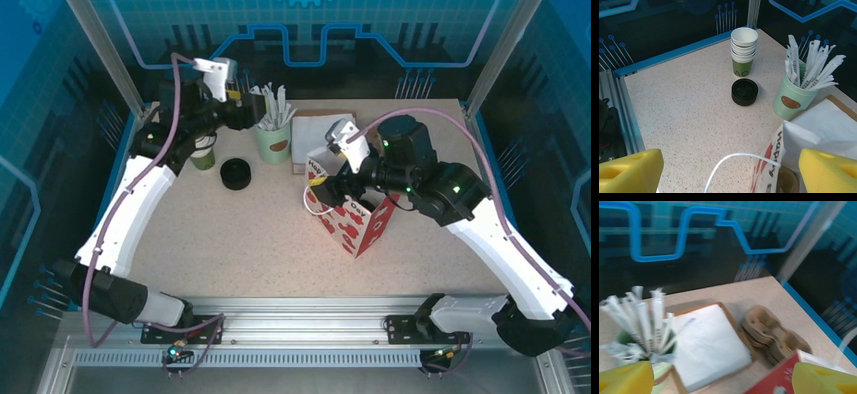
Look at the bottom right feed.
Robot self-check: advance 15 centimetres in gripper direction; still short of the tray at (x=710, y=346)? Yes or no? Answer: yes
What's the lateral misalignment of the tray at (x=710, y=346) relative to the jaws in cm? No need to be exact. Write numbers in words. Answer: three centimetres to the left
